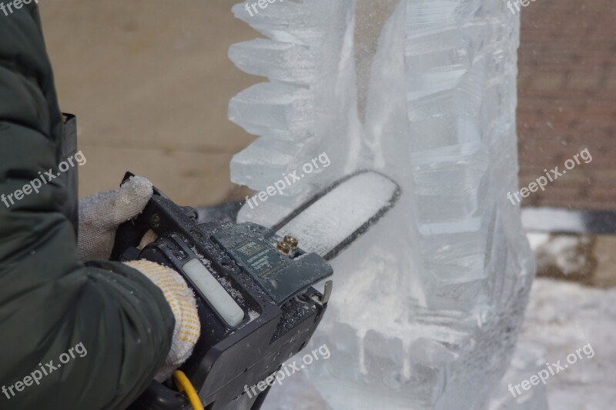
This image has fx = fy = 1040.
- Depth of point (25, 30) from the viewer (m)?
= 0.970
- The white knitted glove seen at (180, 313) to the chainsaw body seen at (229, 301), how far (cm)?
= 6.8
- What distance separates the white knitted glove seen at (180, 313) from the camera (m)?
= 1.122
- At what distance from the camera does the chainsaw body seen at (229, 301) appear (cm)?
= 116.7
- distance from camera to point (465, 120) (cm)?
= 151.3
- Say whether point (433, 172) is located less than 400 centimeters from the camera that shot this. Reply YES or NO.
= YES
